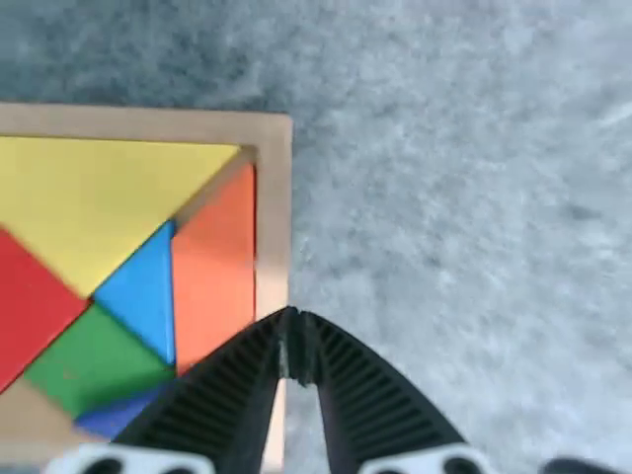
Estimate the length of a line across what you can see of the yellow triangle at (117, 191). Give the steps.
Actual size ~ 4.0 cm
Edge pixels: (114, 270), (119, 142)
Size in the image = sqrt((119 - 114)**2 + (270 - 142)**2) = 128 px
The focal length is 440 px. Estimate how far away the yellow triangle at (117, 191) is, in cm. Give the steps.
Distance = focal length * actual size / size in the image = 440 * 4.0 / 128 = 13.8 cm
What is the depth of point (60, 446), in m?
0.155
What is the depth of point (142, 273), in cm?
14.1
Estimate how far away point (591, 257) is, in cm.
15.2
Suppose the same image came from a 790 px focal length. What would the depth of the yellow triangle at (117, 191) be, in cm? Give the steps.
Distance = focal length * actual size / size in the image = 790 * 4.0 / 128 = 24.7 cm
